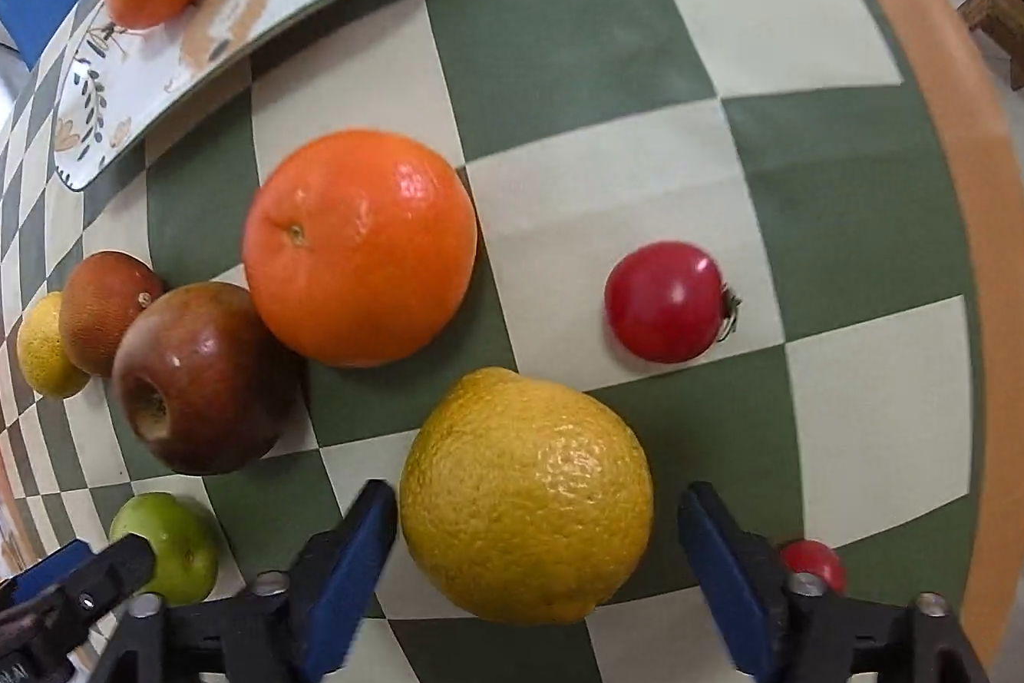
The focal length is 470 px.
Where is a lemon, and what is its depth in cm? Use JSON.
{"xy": [524, 488], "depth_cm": 8.6}
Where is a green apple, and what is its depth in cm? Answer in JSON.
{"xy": [179, 533], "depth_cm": 14.3}
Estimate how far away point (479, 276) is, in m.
0.13
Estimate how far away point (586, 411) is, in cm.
9.8
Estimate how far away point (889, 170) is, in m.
0.11
